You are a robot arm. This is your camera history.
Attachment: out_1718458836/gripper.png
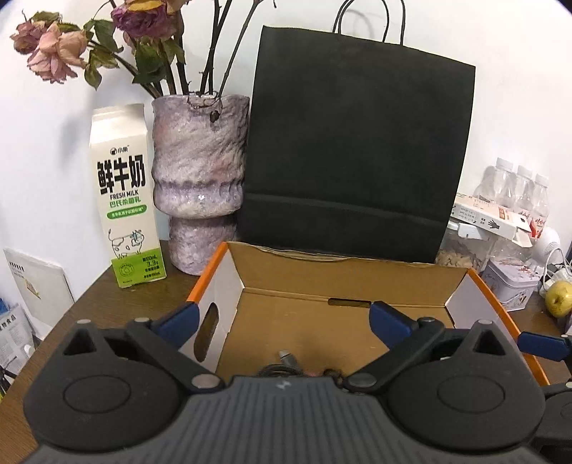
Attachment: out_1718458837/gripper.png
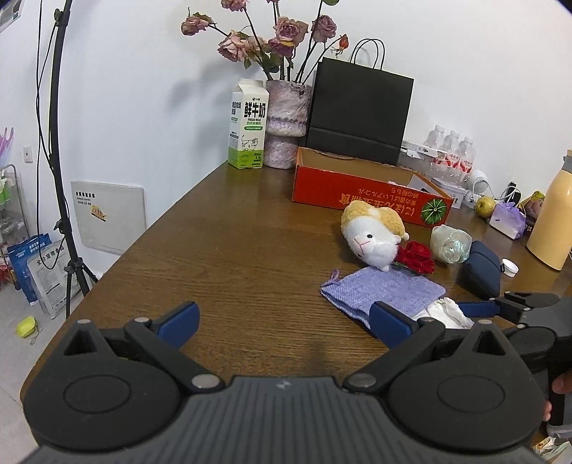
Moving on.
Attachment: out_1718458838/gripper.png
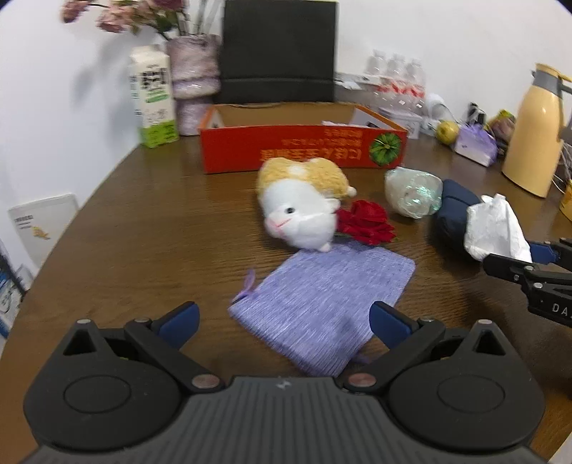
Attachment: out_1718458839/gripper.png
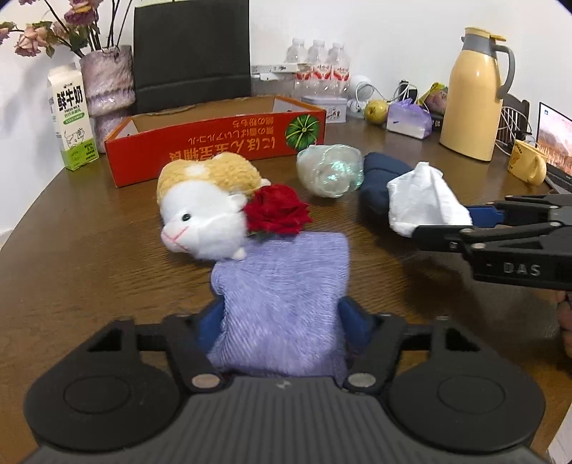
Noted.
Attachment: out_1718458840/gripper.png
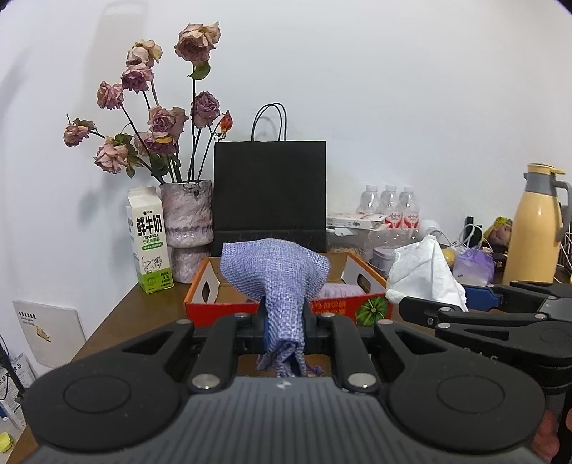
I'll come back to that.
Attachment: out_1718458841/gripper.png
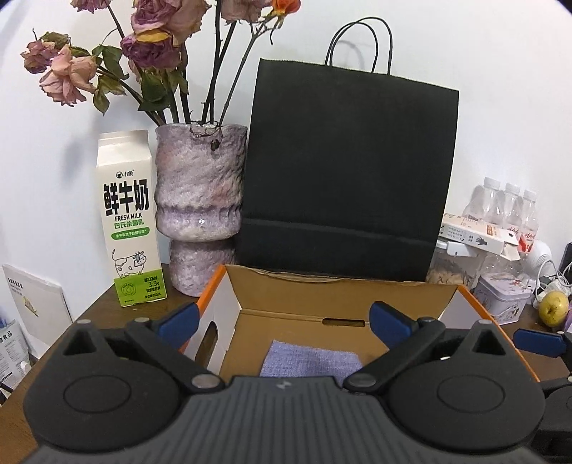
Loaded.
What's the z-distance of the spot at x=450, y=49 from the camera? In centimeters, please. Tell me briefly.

About 30.7 centimeters.

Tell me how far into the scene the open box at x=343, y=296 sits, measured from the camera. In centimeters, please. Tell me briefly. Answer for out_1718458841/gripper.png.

About 32.7 centimeters.

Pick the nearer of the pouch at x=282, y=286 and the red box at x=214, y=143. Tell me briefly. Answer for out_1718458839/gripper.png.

The pouch, by the look of it.

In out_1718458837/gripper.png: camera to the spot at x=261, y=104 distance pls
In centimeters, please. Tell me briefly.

Its depth is about 60.2 centimeters.

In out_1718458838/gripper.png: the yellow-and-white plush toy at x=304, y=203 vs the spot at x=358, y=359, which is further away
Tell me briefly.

The yellow-and-white plush toy at x=304, y=203 sits farther back.

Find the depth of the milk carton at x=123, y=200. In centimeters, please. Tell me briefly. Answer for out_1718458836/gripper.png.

27.1 centimeters from the camera.

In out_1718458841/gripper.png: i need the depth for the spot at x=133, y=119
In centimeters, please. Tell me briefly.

I'd estimate 39.4 centimeters.

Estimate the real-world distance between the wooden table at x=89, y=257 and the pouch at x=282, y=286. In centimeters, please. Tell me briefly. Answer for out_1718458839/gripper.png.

Straight line: 19.0 centimeters.

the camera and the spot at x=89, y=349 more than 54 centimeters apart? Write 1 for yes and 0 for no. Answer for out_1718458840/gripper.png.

0

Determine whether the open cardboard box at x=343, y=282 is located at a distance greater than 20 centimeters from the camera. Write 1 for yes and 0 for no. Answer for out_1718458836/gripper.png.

1

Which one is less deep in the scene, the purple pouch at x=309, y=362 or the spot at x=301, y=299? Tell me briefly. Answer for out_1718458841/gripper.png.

The purple pouch at x=309, y=362 is the nearer one.

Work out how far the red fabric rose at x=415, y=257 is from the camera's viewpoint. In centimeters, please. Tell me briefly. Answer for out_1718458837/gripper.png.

31.4 centimeters from the camera.

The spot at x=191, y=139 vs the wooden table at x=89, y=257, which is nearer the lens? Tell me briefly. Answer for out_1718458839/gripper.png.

The wooden table at x=89, y=257, by the look of it.

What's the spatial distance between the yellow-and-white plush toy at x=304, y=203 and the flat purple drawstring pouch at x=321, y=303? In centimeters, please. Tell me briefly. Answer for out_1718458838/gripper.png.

It's about 8.4 centimeters.

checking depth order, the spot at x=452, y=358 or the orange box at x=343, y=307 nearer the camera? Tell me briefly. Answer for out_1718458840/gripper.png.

The spot at x=452, y=358 sits closer.

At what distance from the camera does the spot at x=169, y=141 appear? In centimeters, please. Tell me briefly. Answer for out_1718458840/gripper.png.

44.7 centimeters, roughly.

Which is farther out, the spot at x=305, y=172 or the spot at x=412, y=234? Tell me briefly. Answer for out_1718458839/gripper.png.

Looks like the spot at x=305, y=172.

